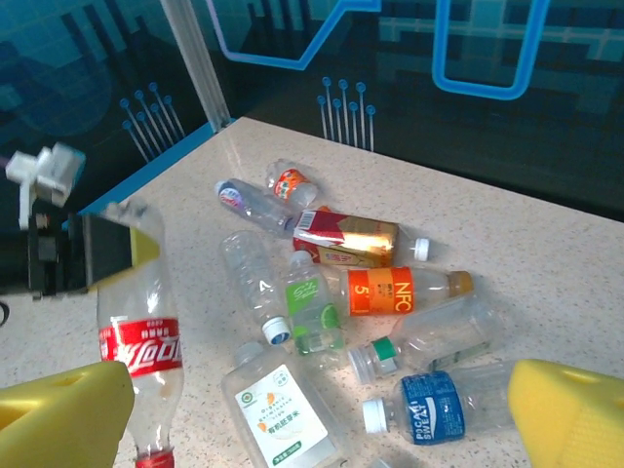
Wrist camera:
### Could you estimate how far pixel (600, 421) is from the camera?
about 6.5 centimeters

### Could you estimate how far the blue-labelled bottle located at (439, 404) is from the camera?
about 34.2 centimeters

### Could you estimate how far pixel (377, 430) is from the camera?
about 36.2 centimeters

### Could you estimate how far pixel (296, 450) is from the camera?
about 34.5 centimeters

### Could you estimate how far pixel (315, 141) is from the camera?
about 78.9 centimeters

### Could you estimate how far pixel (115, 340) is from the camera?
about 31.9 centimeters

